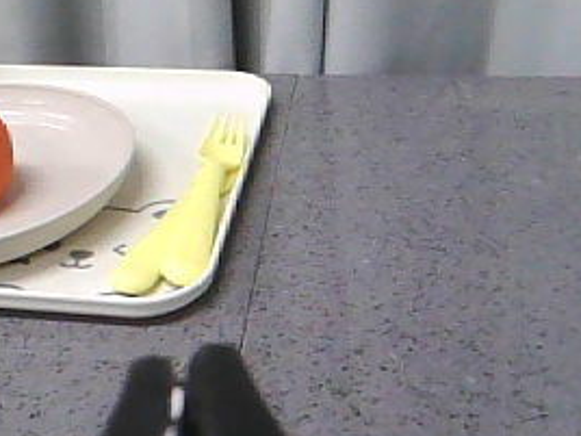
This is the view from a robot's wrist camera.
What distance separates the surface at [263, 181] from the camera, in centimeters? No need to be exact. Approx. 59 centimeters
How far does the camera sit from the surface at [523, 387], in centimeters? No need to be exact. Approx. 44 centimeters
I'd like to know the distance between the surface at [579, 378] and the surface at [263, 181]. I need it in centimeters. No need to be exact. Approx. 21 centimeters
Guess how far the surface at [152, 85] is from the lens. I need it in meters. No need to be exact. Approx. 0.69 meters
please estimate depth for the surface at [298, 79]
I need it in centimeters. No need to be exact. Approx. 71 centimeters
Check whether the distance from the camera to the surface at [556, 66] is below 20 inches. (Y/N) N
